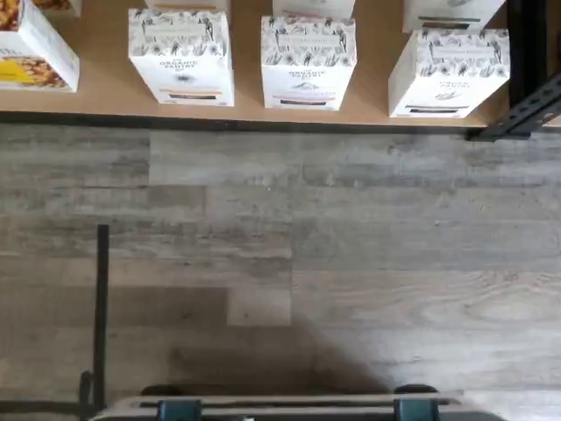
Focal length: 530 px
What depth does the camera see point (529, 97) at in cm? Approximately 73.6cm
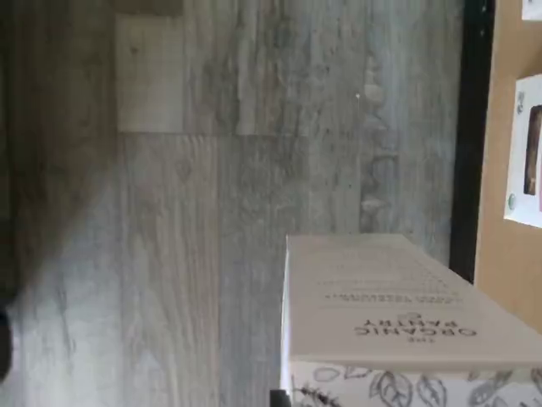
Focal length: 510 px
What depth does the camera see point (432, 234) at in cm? Approximately 52.6cm
